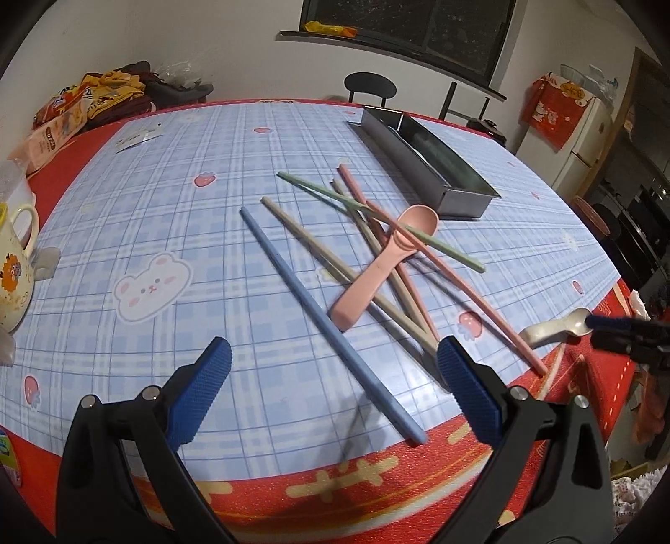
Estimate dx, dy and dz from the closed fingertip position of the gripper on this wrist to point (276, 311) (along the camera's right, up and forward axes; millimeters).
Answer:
(-37, 7, 30)

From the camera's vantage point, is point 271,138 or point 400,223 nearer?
point 400,223

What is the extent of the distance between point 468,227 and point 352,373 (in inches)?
8.64

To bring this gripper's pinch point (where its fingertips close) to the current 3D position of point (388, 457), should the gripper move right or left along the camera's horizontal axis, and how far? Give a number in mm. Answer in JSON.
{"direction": "right", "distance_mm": 30}

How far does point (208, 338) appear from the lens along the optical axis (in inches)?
5.49

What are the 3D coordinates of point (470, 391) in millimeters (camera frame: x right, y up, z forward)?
(48, -44, 76)

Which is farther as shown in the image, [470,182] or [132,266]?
[470,182]

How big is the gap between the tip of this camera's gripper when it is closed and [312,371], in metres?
0.029

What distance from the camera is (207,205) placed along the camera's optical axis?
0.215 metres

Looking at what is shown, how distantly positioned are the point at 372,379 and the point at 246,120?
1.414 feet

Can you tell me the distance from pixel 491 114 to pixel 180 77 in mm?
1910

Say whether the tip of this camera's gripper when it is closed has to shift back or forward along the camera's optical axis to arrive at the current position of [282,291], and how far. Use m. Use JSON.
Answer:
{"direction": "forward", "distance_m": 0.042}

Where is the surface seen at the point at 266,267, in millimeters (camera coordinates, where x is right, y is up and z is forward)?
(-50, 1, 182)

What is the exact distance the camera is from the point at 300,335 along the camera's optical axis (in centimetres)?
15.3

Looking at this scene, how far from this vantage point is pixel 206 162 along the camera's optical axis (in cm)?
26.4

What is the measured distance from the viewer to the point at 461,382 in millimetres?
83

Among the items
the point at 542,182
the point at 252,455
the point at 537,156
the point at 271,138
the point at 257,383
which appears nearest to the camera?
the point at 252,455

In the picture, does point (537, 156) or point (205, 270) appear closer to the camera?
point (205, 270)

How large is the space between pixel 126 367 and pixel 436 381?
198 mm

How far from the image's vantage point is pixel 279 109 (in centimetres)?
43.0

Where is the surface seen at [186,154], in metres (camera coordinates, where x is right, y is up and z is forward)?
(-0.195, 0.149, 0.273)

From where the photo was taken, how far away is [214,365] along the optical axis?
0.091 m

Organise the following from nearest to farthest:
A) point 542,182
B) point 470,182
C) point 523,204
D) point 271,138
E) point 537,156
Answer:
point 470,182 < point 271,138 < point 523,204 < point 542,182 < point 537,156

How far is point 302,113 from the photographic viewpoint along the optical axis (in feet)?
1.398

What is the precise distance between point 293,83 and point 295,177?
1.120 metres

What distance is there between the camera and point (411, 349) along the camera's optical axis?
159mm

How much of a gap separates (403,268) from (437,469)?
14.8 centimetres
